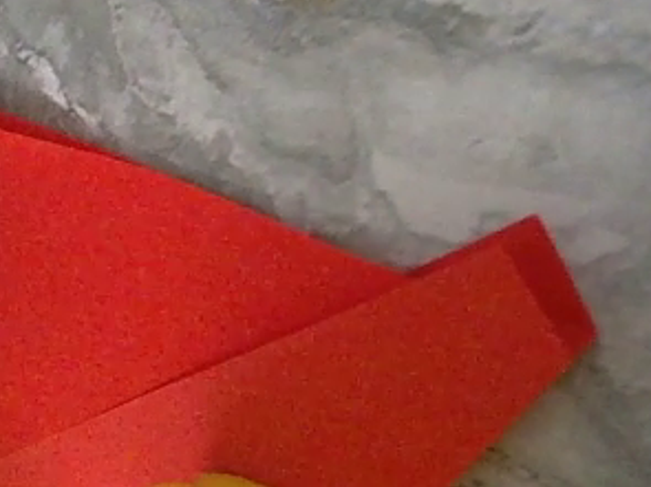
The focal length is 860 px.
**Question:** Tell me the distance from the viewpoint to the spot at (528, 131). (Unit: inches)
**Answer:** That's 2.7 in.

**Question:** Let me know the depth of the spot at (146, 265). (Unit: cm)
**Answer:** Its depth is about 9.3 cm.

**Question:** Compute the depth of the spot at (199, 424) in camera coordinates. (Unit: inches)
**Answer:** Roughly 3.6 in from the viewpoint.

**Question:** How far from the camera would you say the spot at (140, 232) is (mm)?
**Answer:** It's 93 mm away.

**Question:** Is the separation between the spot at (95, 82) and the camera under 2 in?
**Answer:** no

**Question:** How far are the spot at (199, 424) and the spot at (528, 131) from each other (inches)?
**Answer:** I get 1.8 in.

